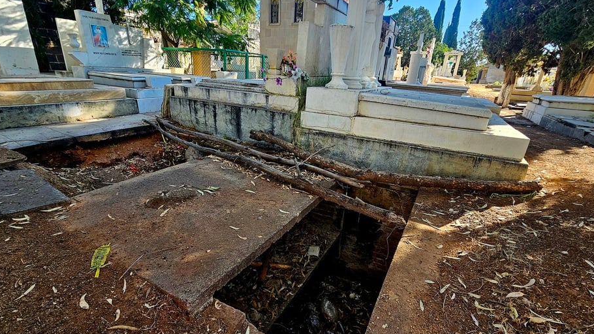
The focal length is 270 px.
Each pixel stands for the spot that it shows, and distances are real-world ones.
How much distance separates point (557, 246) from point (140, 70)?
12.0 meters

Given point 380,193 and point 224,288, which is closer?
point 224,288

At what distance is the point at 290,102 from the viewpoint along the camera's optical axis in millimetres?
4632

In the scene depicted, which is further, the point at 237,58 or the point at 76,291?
the point at 237,58

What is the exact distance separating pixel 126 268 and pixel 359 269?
3325 millimetres

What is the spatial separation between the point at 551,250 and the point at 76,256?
380cm

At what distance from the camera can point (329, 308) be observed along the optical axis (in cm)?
313

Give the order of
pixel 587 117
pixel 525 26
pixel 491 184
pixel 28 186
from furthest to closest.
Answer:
pixel 525 26, pixel 587 117, pixel 491 184, pixel 28 186

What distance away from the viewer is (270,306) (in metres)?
2.92

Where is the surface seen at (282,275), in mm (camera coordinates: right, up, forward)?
(-173, -1328, 3319)

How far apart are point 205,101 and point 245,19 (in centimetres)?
1616

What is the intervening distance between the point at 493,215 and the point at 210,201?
305 centimetres

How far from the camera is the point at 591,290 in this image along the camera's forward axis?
6.31 feet

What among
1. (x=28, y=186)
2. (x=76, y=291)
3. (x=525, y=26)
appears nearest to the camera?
(x=76, y=291)

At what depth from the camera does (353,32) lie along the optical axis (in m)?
4.53

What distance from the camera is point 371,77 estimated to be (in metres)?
5.91

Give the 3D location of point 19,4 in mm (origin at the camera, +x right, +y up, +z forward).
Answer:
(-8186, 4783, 8056)

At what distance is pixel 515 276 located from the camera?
6.82ft

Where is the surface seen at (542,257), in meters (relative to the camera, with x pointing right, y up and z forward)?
(2.02, -0.75, 2.28)

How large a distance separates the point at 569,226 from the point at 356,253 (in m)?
2.51

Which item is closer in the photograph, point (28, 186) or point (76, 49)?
point (28, 186)

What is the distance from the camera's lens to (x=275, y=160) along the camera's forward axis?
4.07 meters

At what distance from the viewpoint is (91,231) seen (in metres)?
2.25
